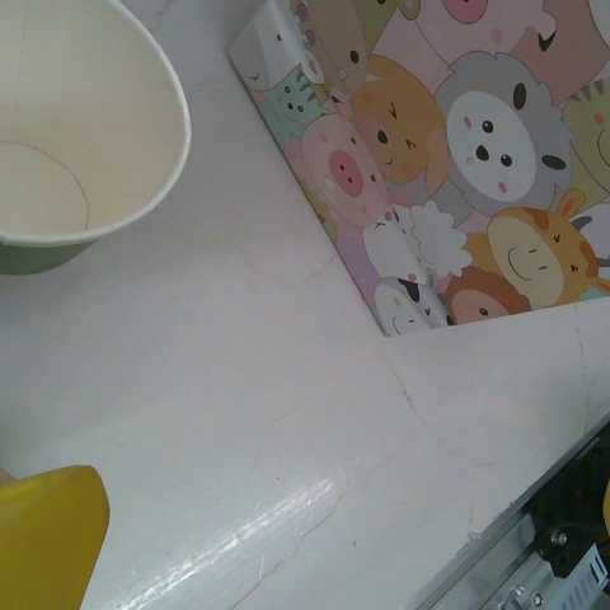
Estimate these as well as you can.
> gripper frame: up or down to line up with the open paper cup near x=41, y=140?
Up.
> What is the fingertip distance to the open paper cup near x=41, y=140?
Approximately 221 millimetres.
